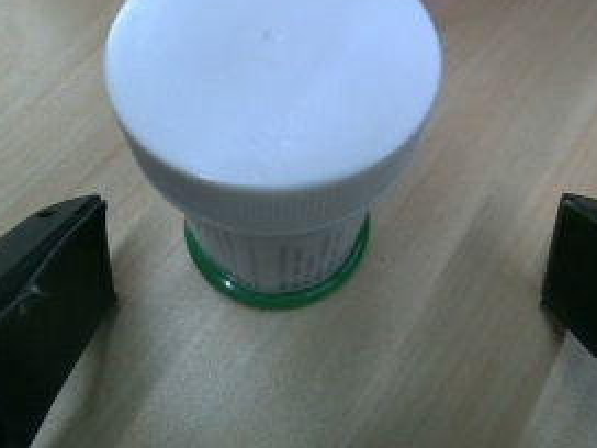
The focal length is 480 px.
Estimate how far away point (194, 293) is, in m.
0.10
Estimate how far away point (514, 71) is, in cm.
12.6
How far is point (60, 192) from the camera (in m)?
0.11
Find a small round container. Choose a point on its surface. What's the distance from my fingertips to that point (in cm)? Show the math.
Where the fingertips would meet: at (321, 216), depth ≈ 11.4 cm
Small round container: at (273, 47), depth ≈ 5.6 cm
Forward = object depth − fingertip depth = 5.6 − 11.4 = -5.8 cm
Right of the fingertips ≈ -1.1 cm
Down from the fingertips ≈ -2.4 cm
Straight-line distance = √(forward² + right² + down²) = √((-5.8)² + (-1.1)² + (-2.4)²) = 6.4 cm
